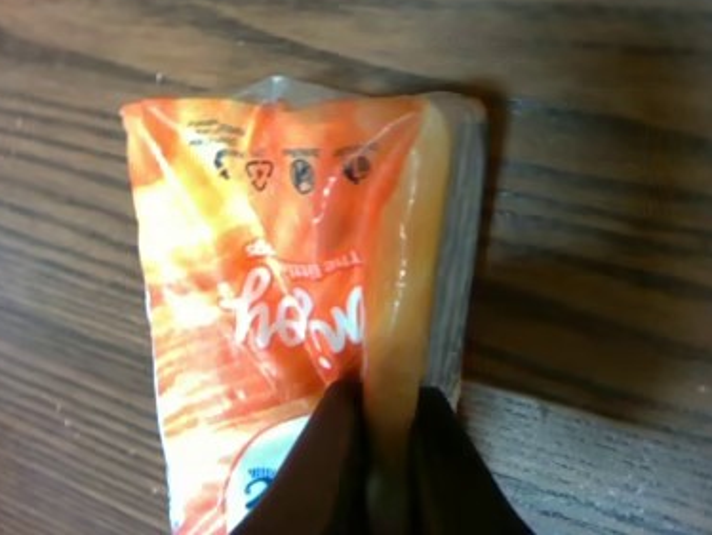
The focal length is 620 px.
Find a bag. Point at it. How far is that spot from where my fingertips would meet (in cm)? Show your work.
Where the fingertips would meet: pixel (393, 416), depth ~ 9.5 cm
Bag: pixel (309, 183), depth ~ 9.2 cm
Forward = object depth - fingertip depth = 9.2 - 9.5 = -0.3 cm
Right of the fingertips ~ -1.3 cm
Down from the fingertips ~ -3.6 cm
Straight-line distance = sqrt(forward**2 + right**2 + down**2) = sqrt((-0.3)**2 + (-1.3)**2 + (-3.6)**2) = 3.8 cm
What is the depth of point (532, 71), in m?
0.094
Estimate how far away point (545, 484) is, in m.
0.105
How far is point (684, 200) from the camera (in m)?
0.090
